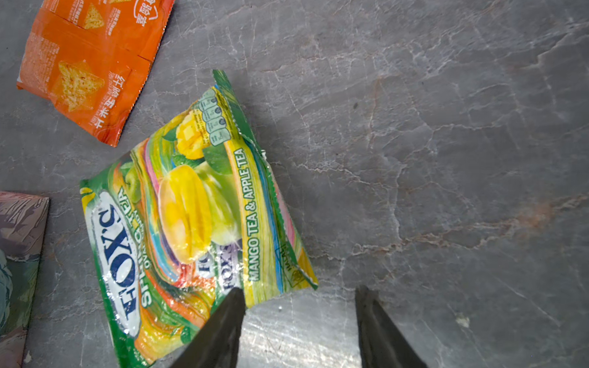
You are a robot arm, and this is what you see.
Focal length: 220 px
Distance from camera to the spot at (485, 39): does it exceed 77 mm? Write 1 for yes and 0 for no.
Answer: 1
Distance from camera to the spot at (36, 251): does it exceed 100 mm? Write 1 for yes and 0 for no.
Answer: 1
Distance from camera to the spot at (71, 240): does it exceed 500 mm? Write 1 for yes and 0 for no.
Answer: 0
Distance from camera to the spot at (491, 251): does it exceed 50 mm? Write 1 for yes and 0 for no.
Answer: 1
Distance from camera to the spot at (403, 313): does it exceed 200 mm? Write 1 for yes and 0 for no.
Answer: 0
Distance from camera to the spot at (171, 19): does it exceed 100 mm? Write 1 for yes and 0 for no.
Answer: 1
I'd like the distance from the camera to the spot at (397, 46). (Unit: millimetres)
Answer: 131 mm
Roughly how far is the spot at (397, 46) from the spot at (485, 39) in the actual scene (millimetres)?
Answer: 45 mm
